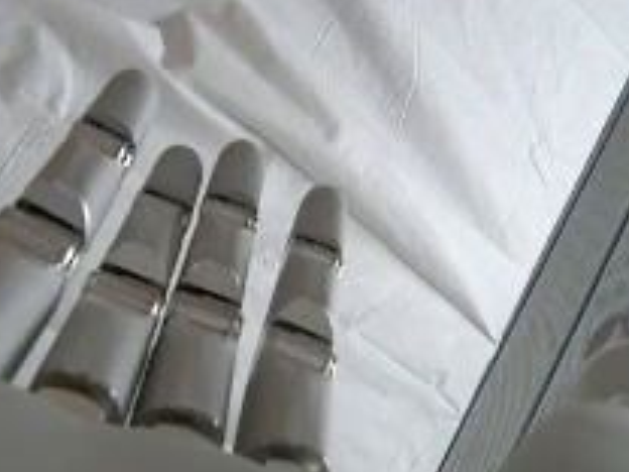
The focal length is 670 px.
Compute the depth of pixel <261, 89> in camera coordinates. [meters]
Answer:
That's 0.800 meters.
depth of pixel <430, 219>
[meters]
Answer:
Estimated at 0.933 meters.
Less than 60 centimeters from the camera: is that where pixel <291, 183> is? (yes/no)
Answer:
No
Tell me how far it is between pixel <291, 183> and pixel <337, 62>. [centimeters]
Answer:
Roughly 16.3 centimeters.
